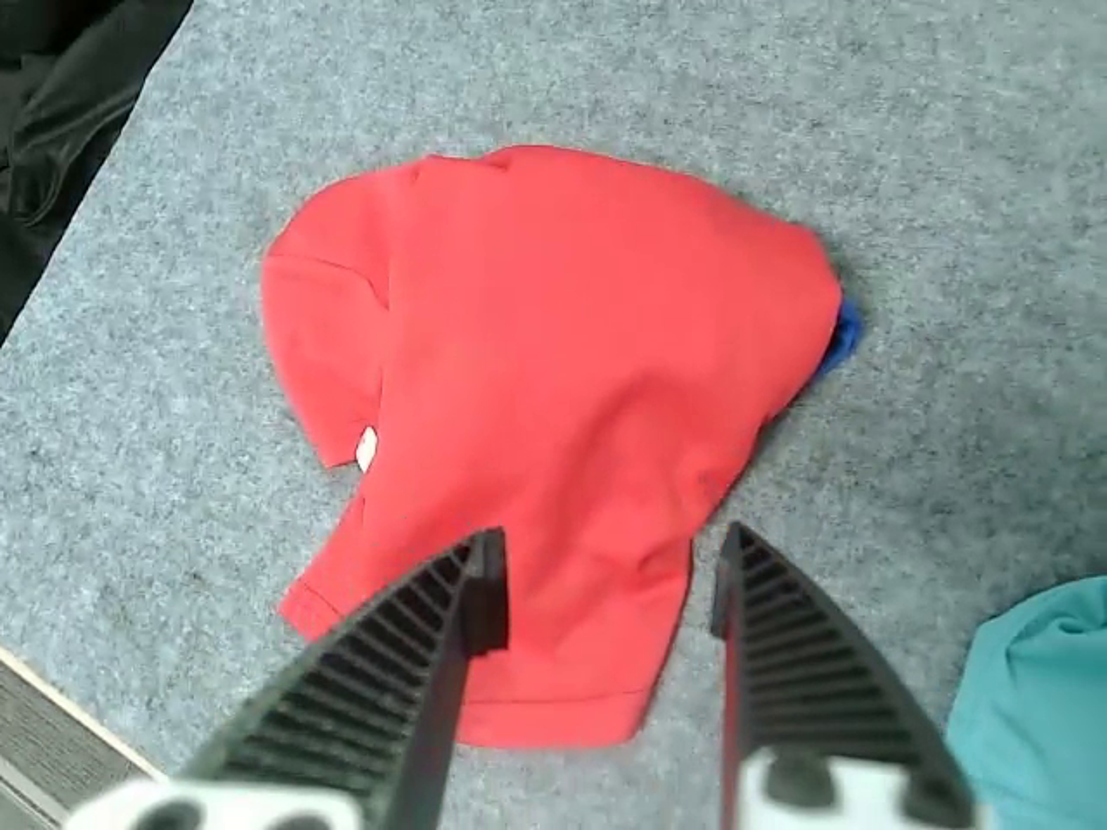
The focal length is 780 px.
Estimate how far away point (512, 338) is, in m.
0.263
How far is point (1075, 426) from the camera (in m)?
0.277
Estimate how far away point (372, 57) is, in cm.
36.7
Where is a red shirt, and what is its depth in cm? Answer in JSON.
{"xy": [556, 381], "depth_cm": 26.1}
